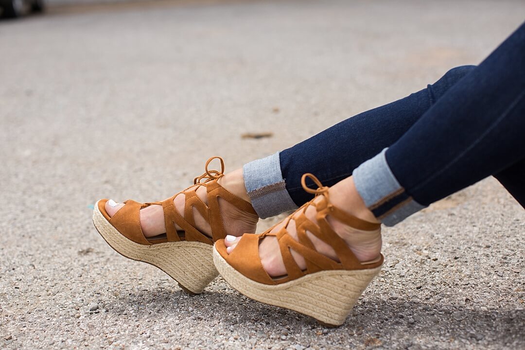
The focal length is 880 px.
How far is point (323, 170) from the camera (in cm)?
125.9
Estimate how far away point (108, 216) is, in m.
1.336
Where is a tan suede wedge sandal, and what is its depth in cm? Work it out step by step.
Position in the image: (320, 272)
Endpoints: (218, 268), (381, 262)
Apparent size = √((381 − 218)² + (268 − 262)²) = 163 px
True size ≈ 22.6 cm
Distance from the camera = focal length × true size / apparent size = 880 × 22.6 / 163 = 122.0 cm
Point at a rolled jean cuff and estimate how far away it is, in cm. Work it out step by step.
Position in the image: (383, 191)
Endpoints: (363, 163), (404, 219)
Apparent size = √((404 − 363)² + (219 − 163)²) = 69 px
True size ≈ 8.9 cm
Distance from the camera = focal length × true size / apparent size = 880 × 8.9 / 69 = 113.5 cm
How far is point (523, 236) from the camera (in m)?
1.507
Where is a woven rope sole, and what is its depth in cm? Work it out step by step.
Position in the image: (306, 291)
Endpoints: (221, 275), (358, 296)
Apparent size = √((358 − 221)² + (296 − 275)²) = 139 px
True size ≈ 19.2 cm
Distance from the camera = focal length × true size / apparent size = 880 × 19.2 / 139 = 121.6 cm
